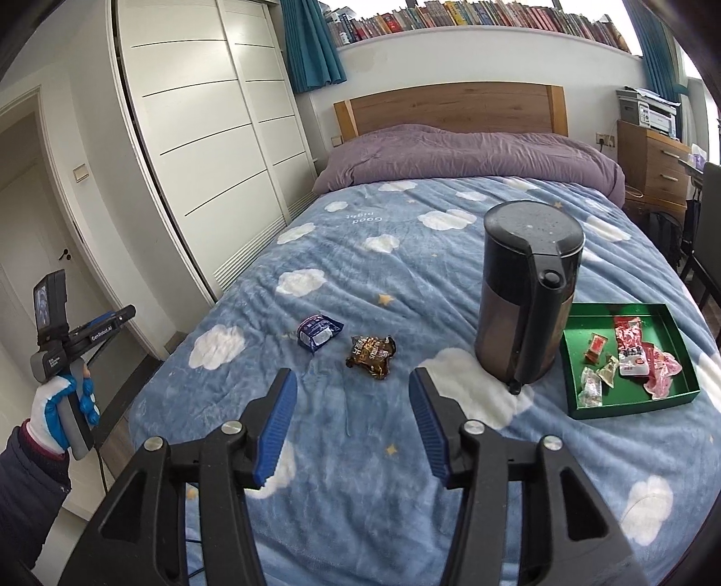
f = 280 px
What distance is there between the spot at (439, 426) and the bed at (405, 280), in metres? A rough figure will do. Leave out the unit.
0.53
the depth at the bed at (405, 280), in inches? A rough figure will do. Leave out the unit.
24
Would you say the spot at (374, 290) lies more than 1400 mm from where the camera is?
no
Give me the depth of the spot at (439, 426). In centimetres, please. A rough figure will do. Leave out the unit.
8
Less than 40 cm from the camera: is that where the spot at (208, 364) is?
no
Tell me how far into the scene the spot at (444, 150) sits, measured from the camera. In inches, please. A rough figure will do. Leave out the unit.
45
